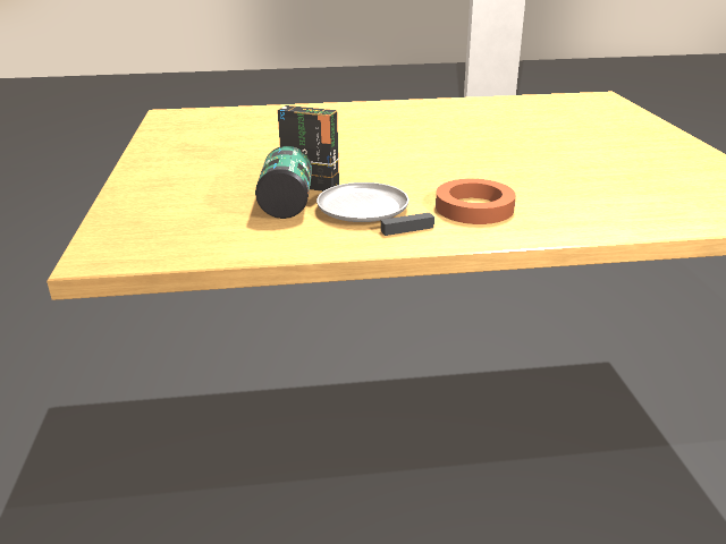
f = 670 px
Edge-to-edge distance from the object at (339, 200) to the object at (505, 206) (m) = 0.04
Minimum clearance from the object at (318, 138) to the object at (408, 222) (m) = 0.16
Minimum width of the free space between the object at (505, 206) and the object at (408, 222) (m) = 0.03
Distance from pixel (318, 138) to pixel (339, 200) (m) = 0.10
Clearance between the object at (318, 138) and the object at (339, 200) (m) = 0.01
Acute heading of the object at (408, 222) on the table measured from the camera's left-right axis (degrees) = 19
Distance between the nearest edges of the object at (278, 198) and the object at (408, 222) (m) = 0.11
